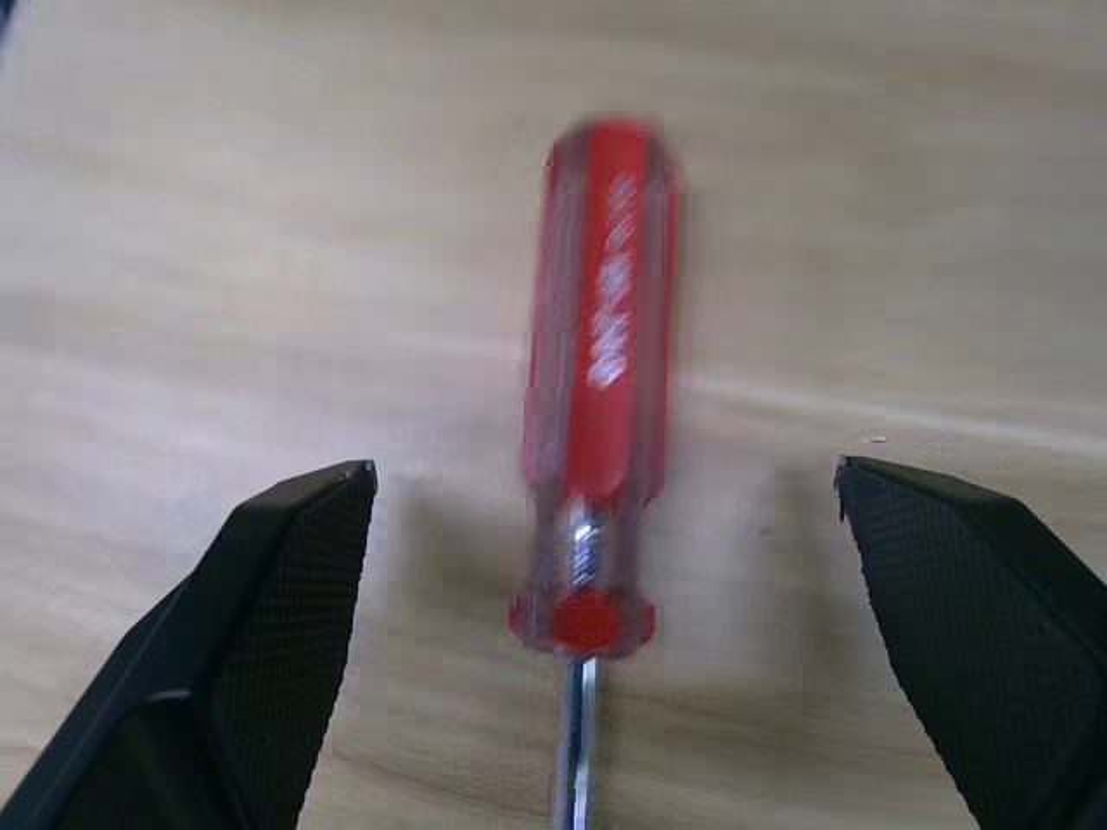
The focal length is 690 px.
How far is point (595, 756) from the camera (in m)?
0.111
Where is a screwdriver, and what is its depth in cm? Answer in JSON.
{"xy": [594, 410], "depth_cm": 10.5}
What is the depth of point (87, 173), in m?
0.139
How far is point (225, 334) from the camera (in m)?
0.129
